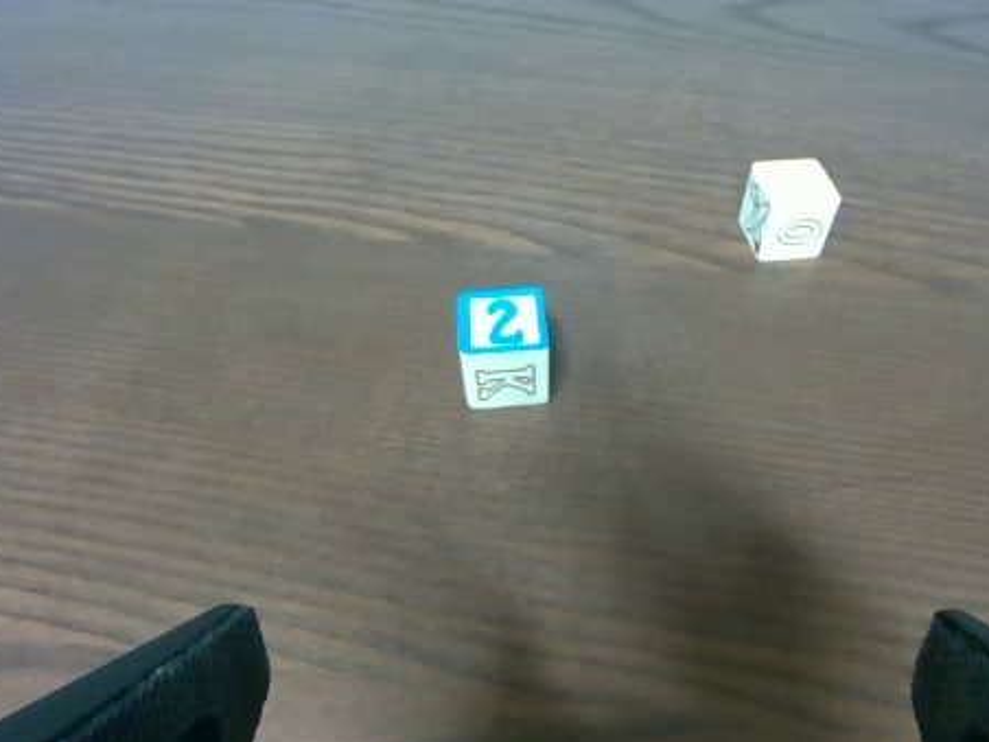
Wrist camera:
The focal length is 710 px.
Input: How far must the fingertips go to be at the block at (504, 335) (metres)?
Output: Looks like 0.152 m.
